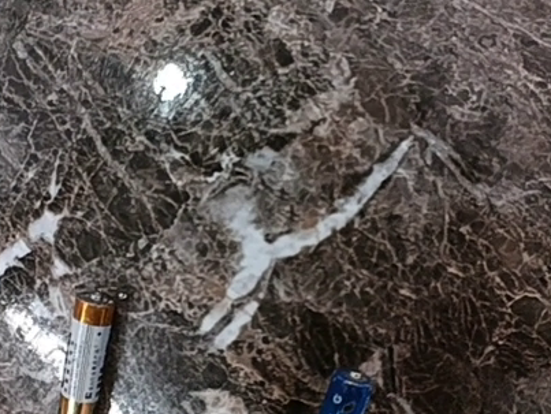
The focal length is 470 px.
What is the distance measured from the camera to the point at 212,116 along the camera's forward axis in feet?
0.374

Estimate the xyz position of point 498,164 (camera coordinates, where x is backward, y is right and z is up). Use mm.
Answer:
(-109, 56, 11)

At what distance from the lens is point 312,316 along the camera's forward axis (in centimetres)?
11.1

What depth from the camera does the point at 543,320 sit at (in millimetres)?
107

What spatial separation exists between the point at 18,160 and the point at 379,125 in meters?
0.098

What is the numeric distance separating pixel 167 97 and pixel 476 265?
0.088m

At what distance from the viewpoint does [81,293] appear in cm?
11.1

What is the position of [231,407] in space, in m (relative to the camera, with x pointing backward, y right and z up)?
(-0.112, -0.012, -0.051)

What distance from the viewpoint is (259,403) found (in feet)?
0.365

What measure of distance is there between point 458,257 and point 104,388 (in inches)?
3.87

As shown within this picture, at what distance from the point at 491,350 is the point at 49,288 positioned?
0.117 metres

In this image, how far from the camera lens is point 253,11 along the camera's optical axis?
11.4 cm

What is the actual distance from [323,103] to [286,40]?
19mm

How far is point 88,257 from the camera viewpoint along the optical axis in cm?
11.5

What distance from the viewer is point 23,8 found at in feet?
0.391

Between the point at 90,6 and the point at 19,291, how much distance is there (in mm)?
82

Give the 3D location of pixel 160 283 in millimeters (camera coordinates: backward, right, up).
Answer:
(-114, -29, -19)

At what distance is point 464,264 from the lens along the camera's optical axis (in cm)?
10.9
